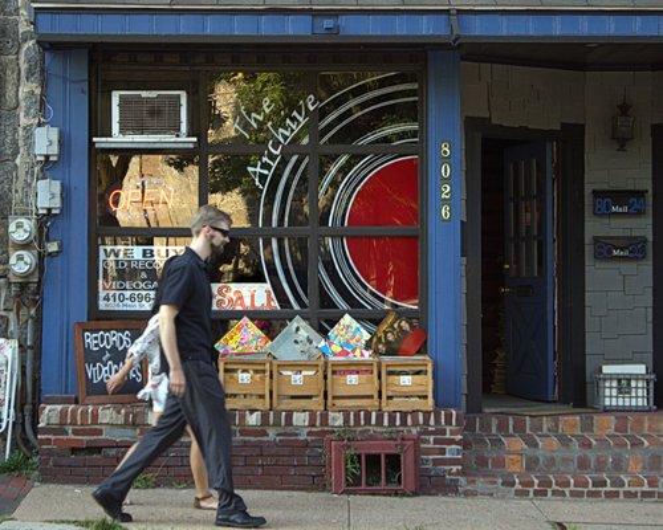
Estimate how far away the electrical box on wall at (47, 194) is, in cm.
733.6
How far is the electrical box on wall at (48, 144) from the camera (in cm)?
734.0
